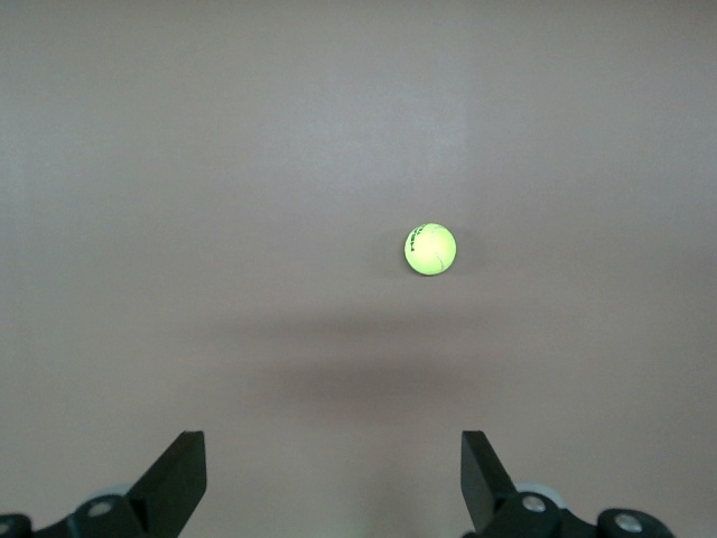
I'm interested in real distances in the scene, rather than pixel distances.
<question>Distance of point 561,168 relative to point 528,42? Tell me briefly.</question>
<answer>approx 163 mm</answer>
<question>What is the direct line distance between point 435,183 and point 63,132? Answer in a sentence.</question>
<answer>They're about 487 mm apart.</answer>
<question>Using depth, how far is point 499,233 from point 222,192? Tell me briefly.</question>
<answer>Approximately 370 mm.</answer>
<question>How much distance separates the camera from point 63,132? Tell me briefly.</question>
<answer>557 mm or so.</answer>
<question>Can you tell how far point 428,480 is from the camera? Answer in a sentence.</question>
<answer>It's 631 mm away.</answer>
